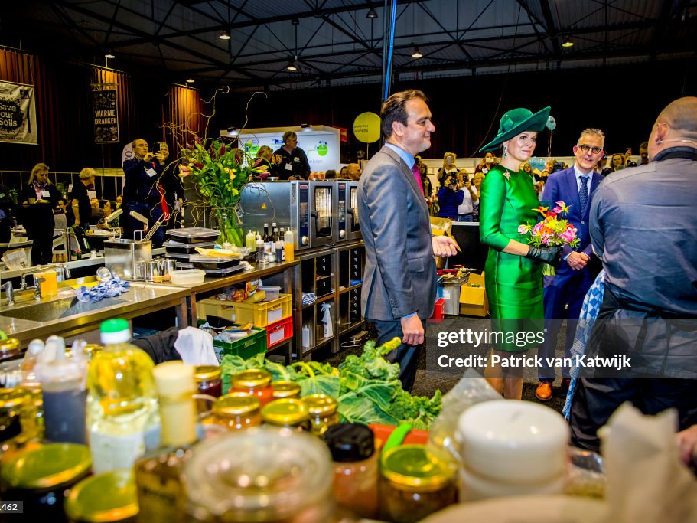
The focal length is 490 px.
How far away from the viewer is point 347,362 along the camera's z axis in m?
1.46

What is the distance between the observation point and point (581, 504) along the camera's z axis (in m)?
0.55

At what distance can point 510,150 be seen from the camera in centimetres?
287

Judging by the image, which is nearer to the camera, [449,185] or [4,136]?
[449,185]

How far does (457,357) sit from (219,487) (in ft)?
14.4

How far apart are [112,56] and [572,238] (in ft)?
41.5

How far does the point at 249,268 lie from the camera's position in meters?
3.75

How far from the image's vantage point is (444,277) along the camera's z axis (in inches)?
236

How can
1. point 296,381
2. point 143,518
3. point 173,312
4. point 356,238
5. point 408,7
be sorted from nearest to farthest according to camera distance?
point 143,518, point 296,381, point 173,312, point 356,238, point 408,7

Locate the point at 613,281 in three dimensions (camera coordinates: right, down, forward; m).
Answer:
(1.18, 0.09, 2.18)

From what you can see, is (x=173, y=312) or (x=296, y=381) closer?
(x=296, y=381)

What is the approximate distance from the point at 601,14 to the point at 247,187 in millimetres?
9338

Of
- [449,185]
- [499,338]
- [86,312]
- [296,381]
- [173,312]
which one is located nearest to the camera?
[296,381]

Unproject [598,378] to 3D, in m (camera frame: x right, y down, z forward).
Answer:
(1.12, 0.52, 2.18)

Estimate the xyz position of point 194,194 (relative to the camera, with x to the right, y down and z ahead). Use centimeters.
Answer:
(-144, -63, 460)

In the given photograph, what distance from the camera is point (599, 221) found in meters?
2.30

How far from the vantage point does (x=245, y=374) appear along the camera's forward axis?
1031 mm

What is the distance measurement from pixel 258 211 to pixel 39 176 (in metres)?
5.42

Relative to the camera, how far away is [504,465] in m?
0.58

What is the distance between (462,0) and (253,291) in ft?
30.5

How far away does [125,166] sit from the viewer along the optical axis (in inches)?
231

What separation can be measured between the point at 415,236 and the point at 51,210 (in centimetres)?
671

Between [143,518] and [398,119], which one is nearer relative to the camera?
[143,518]
